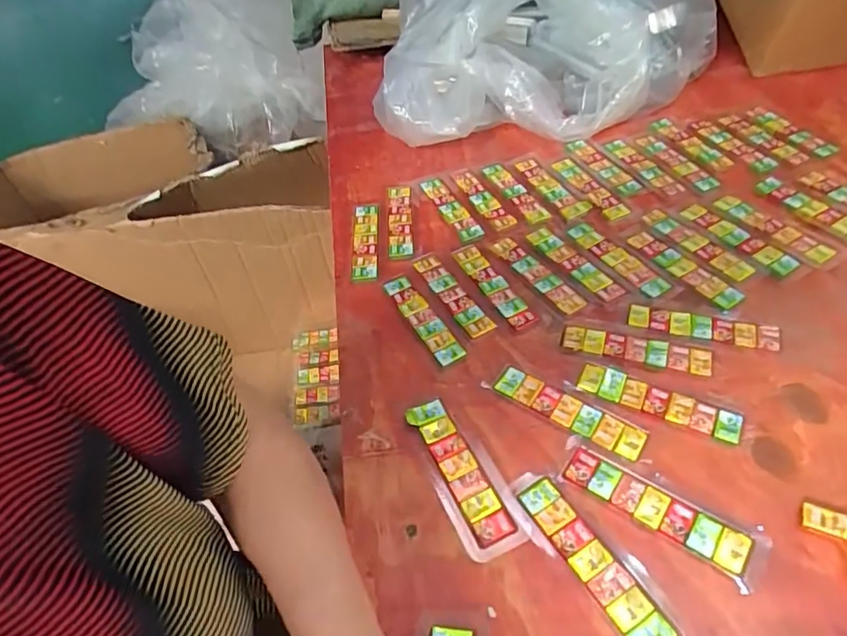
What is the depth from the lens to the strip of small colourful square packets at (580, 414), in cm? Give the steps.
Edge pixels: (498, 377), (643, 449)
True size across the view ≈ 12.6 cm
Size in the image = √((643 − 498)² + (449 − 377)²) = 162 px
Focal length ≈ 540 px
Distance = focal length × true size / size in the image = 540 × 12.6 / 162 = 42.0 cm
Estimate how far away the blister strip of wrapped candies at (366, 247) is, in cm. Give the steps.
Edge pixels: (365, 204), (364, 281)
True size across the view ≈ 8.1 cm
Size in the image = √((365 − 364)² + (281 − 204)²) = 77 px
Distance = focal length × true size / size in the image = 540 × 8.1 / 77 = 56.8 cm
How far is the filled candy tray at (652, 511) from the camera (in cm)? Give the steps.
Edge pixels: (574, 451), (759, 568)
True size across the view ≈ 15.0 cm
Size in the image = √((759 − 574)² + (568 − 451)²) = 219 px
Distance = focal length × true size / size in the image = 540 × 15.0 / 219 = 37.0 cm
